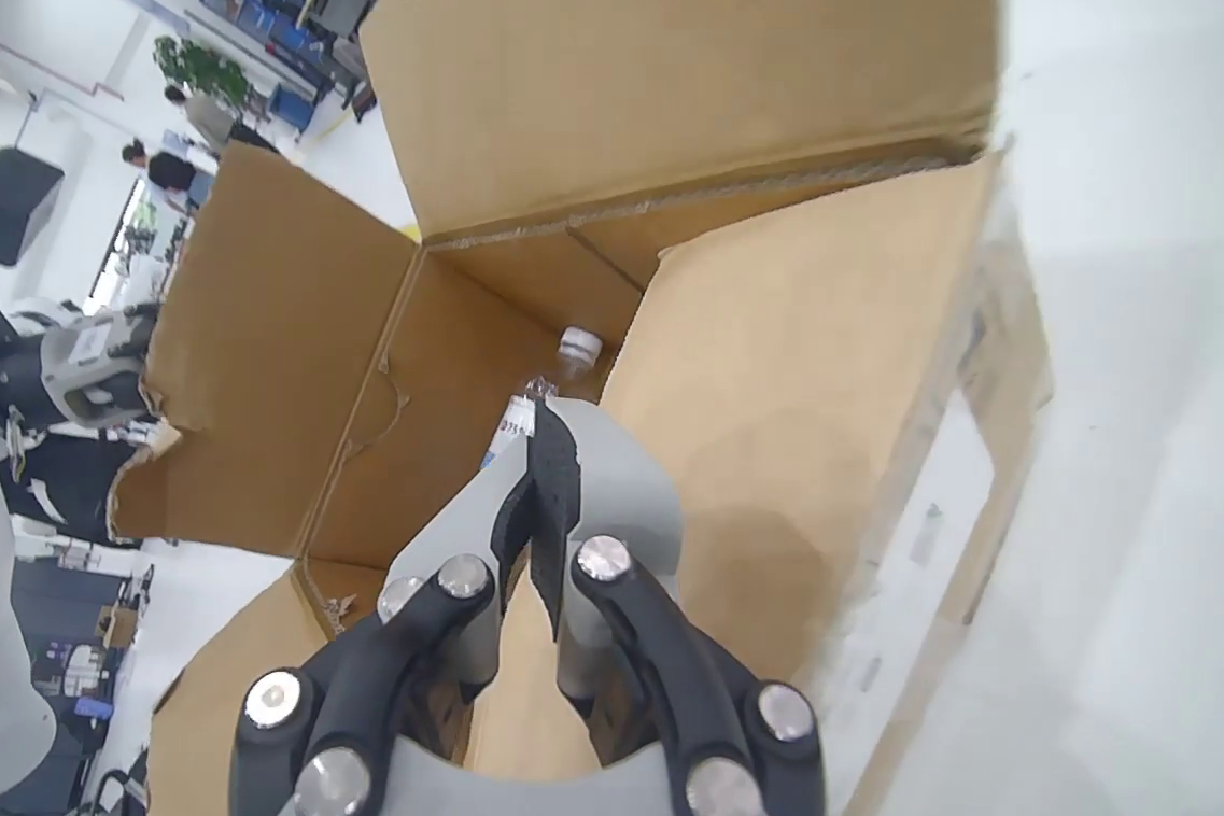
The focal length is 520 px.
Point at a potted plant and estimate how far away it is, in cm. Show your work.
Position in the image: (204, 70)
Opposite edges: (154, 50), (258, 95)
Size in pixels = sqrt((258 - 154)^2 + (95 - 50)^2) = 113 px
Physical size: about 115.8 cm
Depth = focal length * physical size / size in pixels = 520 * 115.8 / 113 = 532.9 cm
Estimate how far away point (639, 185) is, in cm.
18.1
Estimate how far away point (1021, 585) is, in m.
0.193
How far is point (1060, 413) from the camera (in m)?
0.198
